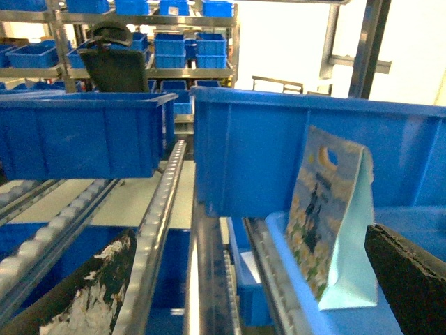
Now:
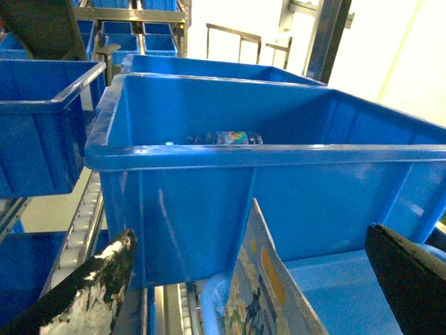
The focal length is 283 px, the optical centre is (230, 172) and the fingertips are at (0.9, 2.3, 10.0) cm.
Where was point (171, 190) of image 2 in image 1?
[249, 125]
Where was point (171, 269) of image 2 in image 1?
[243, 201]
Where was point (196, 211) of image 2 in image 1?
[265, 147]
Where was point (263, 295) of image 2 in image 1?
[319, 184]
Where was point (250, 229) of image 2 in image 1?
[307, 148]
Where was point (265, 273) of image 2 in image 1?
[321, 165]
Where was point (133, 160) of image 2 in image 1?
[226, 93]
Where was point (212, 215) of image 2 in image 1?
[276, 152]
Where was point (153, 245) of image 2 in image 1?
[233, 171]
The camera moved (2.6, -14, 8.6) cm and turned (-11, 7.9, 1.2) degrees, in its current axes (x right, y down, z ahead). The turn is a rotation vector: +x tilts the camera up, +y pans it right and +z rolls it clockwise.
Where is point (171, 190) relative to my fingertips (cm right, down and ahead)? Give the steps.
Match in image 1: (249, 125)
Lens distortion: small
Corrected for the turn = (249, 125) rotated by (11, -7.9, -1.2) degrees = (208, 66)
Parallax in y = 66 - 190 = -124 px
Pixels from centre = 66 - 172 = -106 px
Depth = (focal length * move down - pixels from centre * move ahead) / parallax = (283 * (-14) - (-106) * 8.6) / (-124) = (-3962 - (-911.6)) / (-124) = -3050.4 / (-124) = 24.6 cm
Right of the camera = (x - centre x) * depth / focal length = (171 - 230) * 24.6 / 283 = -5.1 cm
Down from the camera = (y - centre y) * depth / focal length = (190 - 172) * 24.6 / 283 = 1.6 cm
From the fingertips = (right, down, depth) - fingertips = (-5.1, 1.6, 24.6) - (0.9, 2.3, 10.0) = (-6.0, -0.7, 14.6) cm
Between the fingers? no
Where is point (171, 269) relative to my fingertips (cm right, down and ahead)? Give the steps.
Match in image 1: (243, 201)
Lens distortion: small
Corrected for the turn = (243, 201) rotated by (11, -7.9, -1.2) degrees = (204, 147)
Parallax in y = 147 - 269 = -122 px
Pixels from centre = 147 - 172 = -25 px
Depth = (focal length * move down - pixels from centre * move ahead) / parallax = (283 * (-14) - (-25) * 8.6) / (-122) = (-3962 - (-215)) / (-122) = -3747 / (-122) = 30.7 cm
Right of the camera = (x - centre x) * depth / focal length = (171 - 230) * 30.7 / 283 = -6.4 cm
Down from the camera = (y - centre y) * depth / focal length = (269 - 172) * 30.7 / 283 = 10.5 cm
From the fingertips = (right, down, depth) - fingertips = (-6.4, 10.5, 30.7) - (0.9, 2.3, 10.0) = (-7.3, 8.2, 20.7) cm
Between the fingers? no
